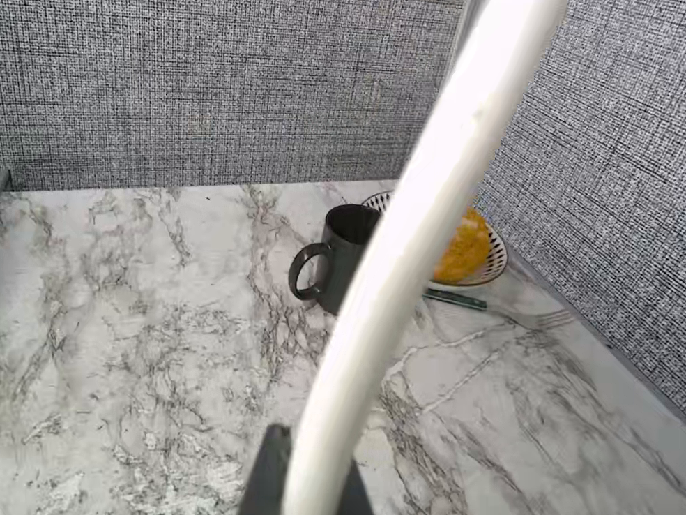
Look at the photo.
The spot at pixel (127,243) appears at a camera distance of 57.8 cm.
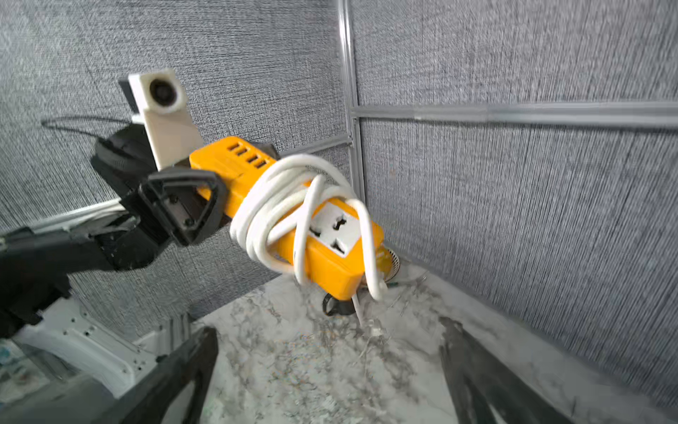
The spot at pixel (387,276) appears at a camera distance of 76.7 cm.
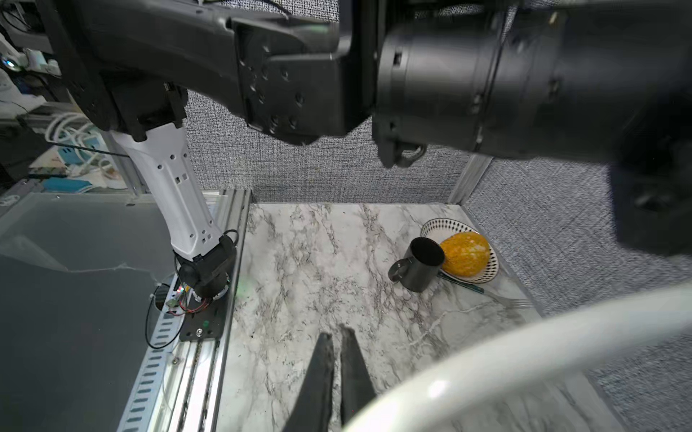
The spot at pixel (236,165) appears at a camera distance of 69.4 cm.
